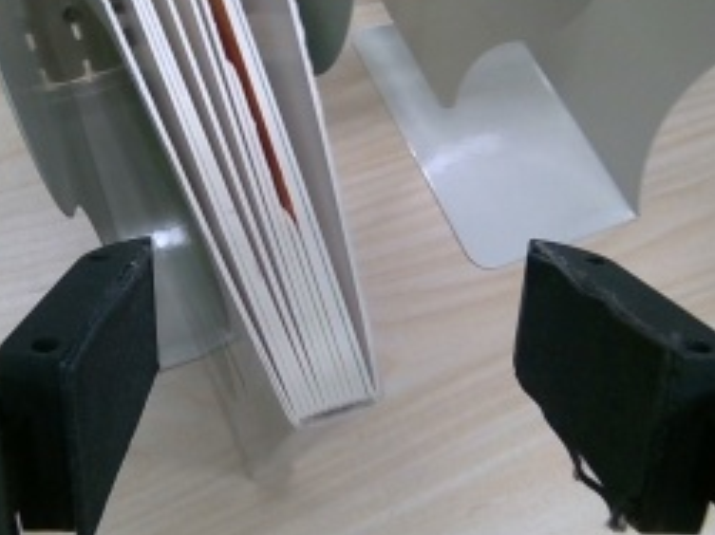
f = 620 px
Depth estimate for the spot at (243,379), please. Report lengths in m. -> Approx. 0.227 meters
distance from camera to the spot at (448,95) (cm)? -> Approx. 26.5 centimeters
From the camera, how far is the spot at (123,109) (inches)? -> Approx. 10.2 inches
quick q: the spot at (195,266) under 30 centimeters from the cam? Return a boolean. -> True
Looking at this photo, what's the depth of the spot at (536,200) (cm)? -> Approx. 28.5 centimeters
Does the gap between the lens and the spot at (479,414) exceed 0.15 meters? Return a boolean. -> True
